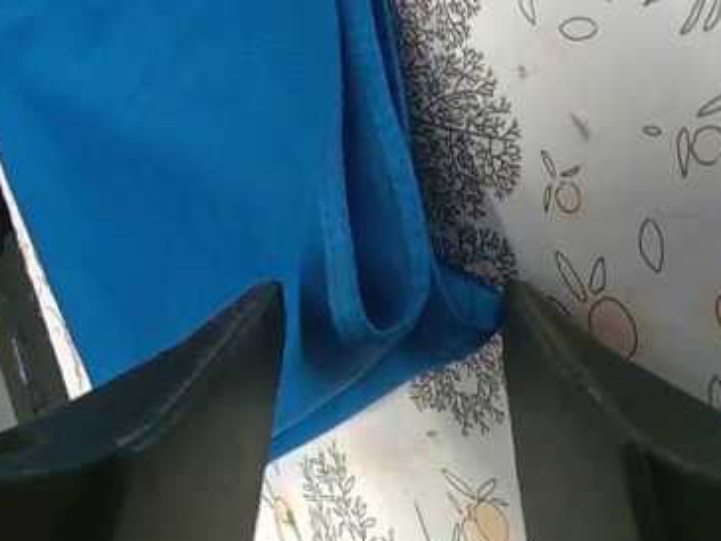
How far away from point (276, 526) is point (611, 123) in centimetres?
17.9

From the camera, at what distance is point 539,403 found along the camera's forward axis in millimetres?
111

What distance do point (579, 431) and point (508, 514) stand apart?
0.088m

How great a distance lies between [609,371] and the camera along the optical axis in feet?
0.321

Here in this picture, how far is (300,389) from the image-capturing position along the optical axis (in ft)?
0.604

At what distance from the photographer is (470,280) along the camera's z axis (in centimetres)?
15.7

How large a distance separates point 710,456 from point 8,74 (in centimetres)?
33.7

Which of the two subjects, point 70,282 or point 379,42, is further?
point 70,282

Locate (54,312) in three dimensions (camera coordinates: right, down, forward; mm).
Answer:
(-154, 20, 404)

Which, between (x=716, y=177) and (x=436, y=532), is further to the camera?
(x=436, y=532)

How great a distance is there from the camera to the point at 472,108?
15.1cm

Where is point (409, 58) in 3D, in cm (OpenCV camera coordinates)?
(1.0, -4.5, 16.2)

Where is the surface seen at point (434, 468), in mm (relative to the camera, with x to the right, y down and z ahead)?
(18, 46, 185)

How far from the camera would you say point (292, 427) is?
0.205 meters

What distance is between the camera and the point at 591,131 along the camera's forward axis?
131 millimetres

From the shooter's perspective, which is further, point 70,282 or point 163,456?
point 70,282

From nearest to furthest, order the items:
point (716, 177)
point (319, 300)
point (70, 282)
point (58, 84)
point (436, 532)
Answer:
point (716, 177) < point (319, 300) < point (436, 532) < point (58, 84) < point (70, 282)

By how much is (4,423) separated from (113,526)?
1.763 ft

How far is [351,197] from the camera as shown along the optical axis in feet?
0.530

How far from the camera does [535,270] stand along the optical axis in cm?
14.8

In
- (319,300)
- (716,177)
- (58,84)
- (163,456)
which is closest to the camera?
(163,456)

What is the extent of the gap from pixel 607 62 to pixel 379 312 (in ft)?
0.214
